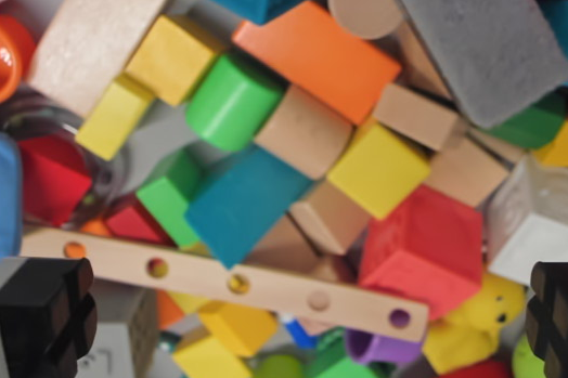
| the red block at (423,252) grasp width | 7.9 centimeters. |
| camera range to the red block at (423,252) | 30.9 centimeters. |
